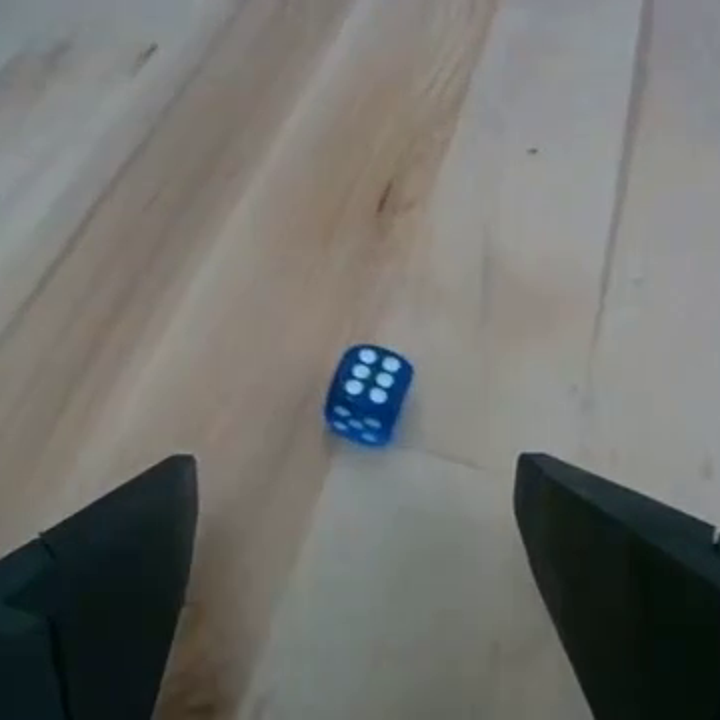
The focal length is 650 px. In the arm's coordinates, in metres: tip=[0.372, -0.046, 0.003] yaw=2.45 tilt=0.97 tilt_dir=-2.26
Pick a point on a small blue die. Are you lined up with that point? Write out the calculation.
Small blue die: pixel (367, 393)
Where the gripper would land if it went straight down: (362, 506)
Gap right in the picture ~ 0.001 m
Gap up in the picture ~ 0.016 m
Picture right, in the arm's axes = (cos(yaw), sin(yaw)) = (cos(2.45), sin(2.45)) = (-0.770, 0.638)
Picture up, in the arm's axes = (-sin(yaw), cos(yaw)) = (-0.638, -0.770)
Move = gap right * picture right + gap up * picture up = 0.001 * (-0.770, 0.638) + 0.016 * (-0.638, -0.770) = (-0.011, -0.012) m
Goal = tip + move = (0.372, -0.046) + (-0.011, -0.012) = (0.361, -0.058) m
Distance to move = sqrt((-0.011)**2 + (-0.012)**2) = 0.016 m
Lined up (within 0.02 m)? 0.016 < 0.02, so yes
